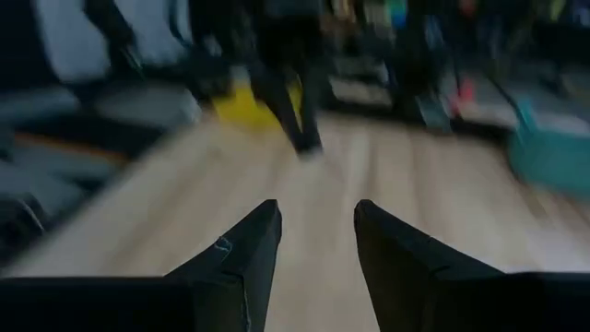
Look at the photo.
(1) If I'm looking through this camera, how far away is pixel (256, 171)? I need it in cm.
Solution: about 39.9 cm
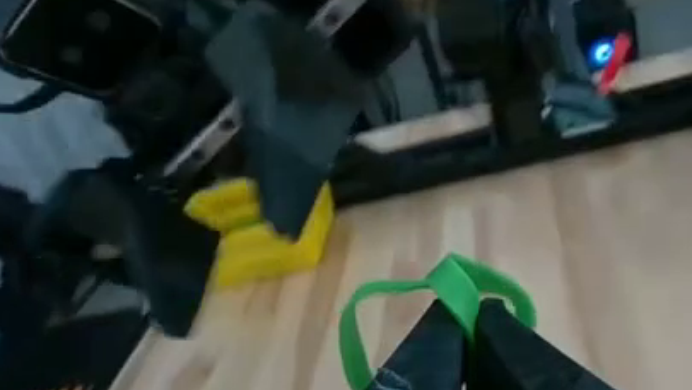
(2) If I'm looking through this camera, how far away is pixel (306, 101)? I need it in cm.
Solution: about 21.2 cm
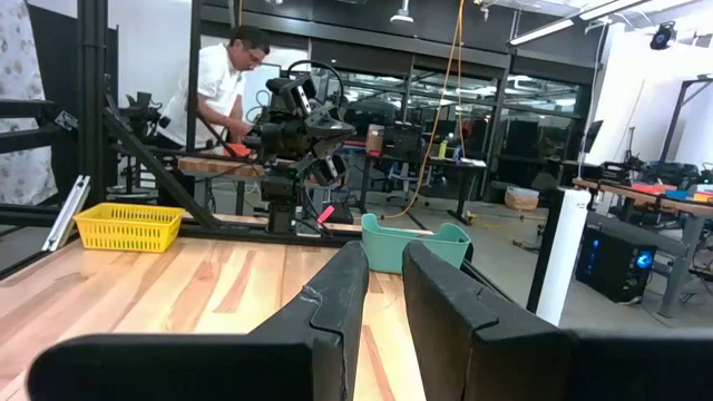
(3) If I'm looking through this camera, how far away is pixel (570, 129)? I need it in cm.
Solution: about 466.9 cm
